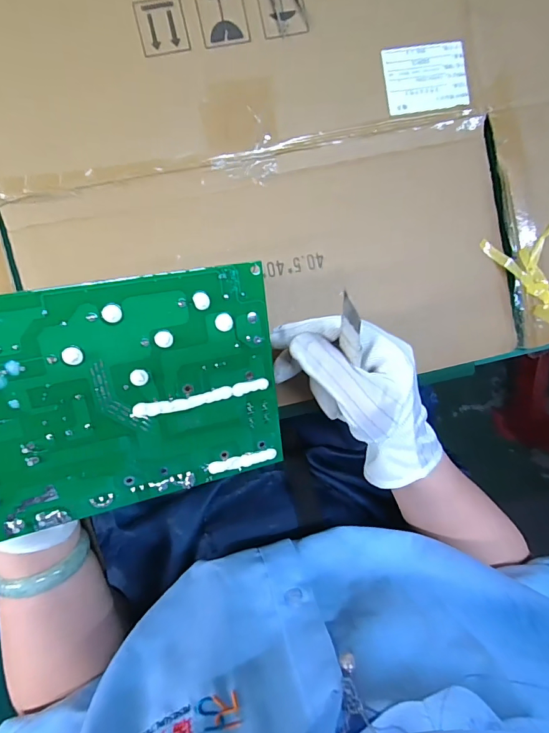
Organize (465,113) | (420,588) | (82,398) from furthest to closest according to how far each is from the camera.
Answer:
(465,113) > (420,588) > (82,398)

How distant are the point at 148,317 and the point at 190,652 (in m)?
0.217

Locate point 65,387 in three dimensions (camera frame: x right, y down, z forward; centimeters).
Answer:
(-11.6, 1.2, 22.6)

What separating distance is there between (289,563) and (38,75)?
419mm

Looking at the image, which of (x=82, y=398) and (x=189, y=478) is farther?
(x=189, y=478)

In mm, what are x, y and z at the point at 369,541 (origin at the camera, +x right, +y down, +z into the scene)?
(81, 150, 348)

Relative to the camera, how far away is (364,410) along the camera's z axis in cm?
26.3

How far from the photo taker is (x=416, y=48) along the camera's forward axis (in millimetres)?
328

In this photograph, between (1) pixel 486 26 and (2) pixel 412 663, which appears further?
(1) pixel 486 26

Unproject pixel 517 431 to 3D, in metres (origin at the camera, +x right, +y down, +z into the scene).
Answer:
(0.661, 0.177, 1.103)

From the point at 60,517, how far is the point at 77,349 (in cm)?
10.4

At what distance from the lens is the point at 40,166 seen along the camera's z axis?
1.014 ft

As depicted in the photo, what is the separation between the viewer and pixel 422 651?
0.821 ft

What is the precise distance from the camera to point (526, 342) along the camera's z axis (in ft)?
1.180

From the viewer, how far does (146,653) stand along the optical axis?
278mm

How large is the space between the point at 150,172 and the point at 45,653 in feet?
1.239

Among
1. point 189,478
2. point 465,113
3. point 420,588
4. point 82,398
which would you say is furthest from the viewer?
point 465,113

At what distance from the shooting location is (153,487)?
0.851 ft

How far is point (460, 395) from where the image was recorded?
3.672 ft

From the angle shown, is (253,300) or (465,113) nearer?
(253,300)

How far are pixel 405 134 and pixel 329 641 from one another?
1.238 ft

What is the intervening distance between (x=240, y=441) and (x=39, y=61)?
12.51 inches

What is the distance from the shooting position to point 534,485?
1.193 m
